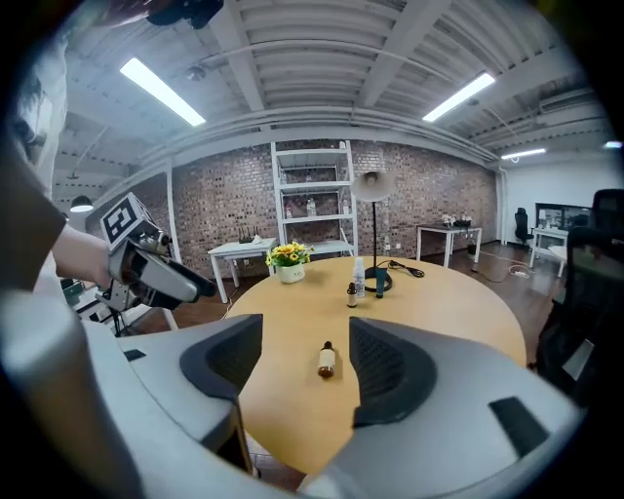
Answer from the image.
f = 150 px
Euclidean distance the spot at pixel (360, 355) to the spot at pixel (259, 137) (m): 2.98
camera distance difference the spot at pixel (399, 132) vs the spot at pixel (360, 355) (m): 2.17
estimated depth of the spot at pixel (370, 229) (m): 2.57
camera-to-spot at pixel (252, 174) distance (m): 2.31
camera-to-spot at pixel (407, 248) distance (m): 2.68
